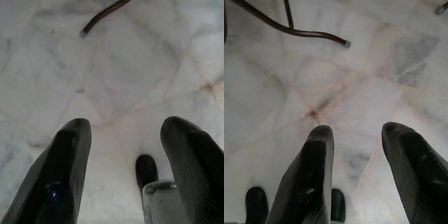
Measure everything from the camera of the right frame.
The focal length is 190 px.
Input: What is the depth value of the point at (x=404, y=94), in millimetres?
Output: 723 mm
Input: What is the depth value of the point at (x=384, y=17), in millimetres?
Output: 842 mm
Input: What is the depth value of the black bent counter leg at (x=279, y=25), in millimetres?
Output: 663 mm
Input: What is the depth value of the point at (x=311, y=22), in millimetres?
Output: 851 mm
